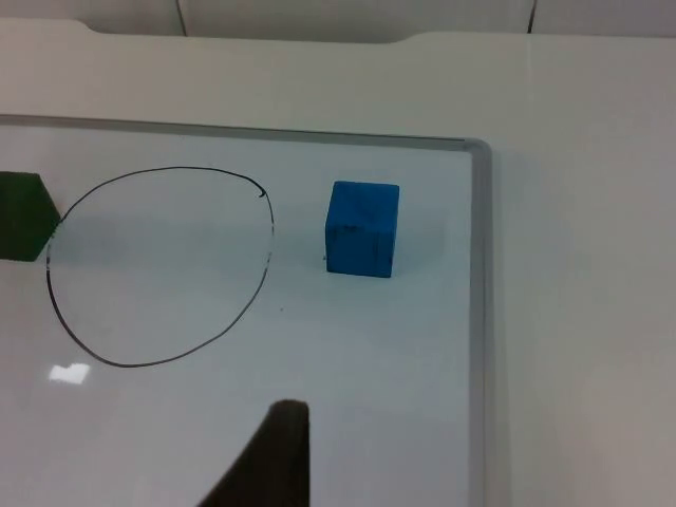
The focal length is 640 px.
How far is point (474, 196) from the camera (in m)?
0.531
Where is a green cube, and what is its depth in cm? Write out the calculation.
Location: (23, 216)
Endpoints: (30, 173), (30, 261)
Size in pixels = 261 − 173 = 88 px
Physical size ≈ 6.7 cm
Depth = focal length × physical size / size in pixels = 640 × 6.7 / 88 = 48.7 cm
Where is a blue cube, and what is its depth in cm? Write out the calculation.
Location: (364, 227)
Endpoints: (357, 274), (364, 183)
Size in pixels = √((364 − 357)² + (274 − 183)²) = 91 px
Physical size ≈ 6.7 cm
Depth = focal length × physical size / size in pixels = 640 × 6.7 / 91 = 47.1 cm
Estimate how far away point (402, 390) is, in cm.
41.4
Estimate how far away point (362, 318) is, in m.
0.453
